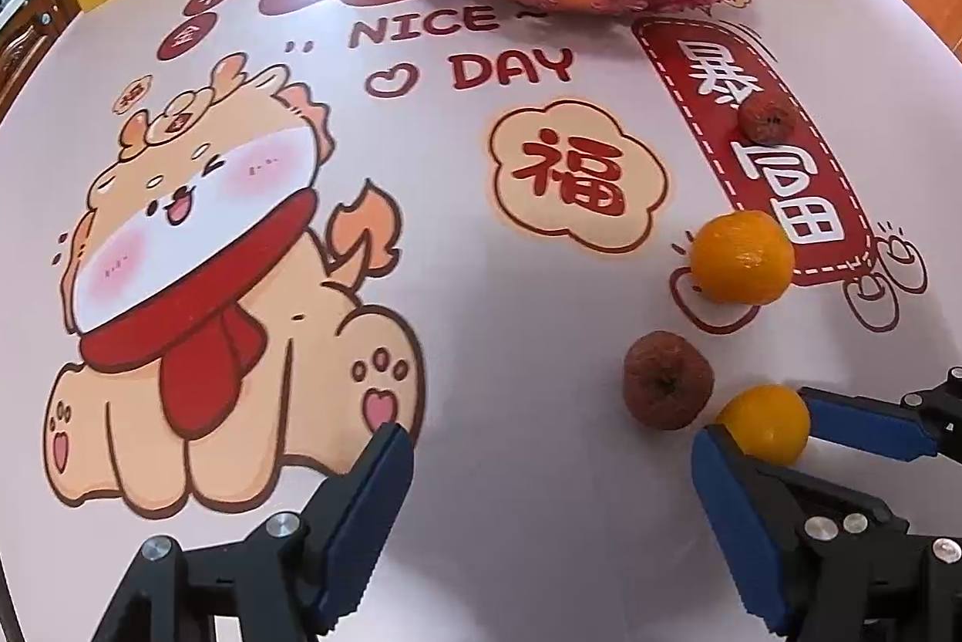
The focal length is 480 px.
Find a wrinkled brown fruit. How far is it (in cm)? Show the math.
Location: (666, 376)
Edge pixels: (631, 414), (696, 349)
Apparent span = sqrt((696 - 631)^2 + (414 - 349)^2) = 92 px
Physical span: about 3.0 cm
Distance = focal length * physical span / apparent span = 480 * 3.0 / 92 = 15.7 cm
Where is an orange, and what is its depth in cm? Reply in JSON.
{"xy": [743, 251], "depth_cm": 15.7}
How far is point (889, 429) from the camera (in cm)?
12.3
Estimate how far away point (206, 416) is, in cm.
14.4
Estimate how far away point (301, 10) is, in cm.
25.2
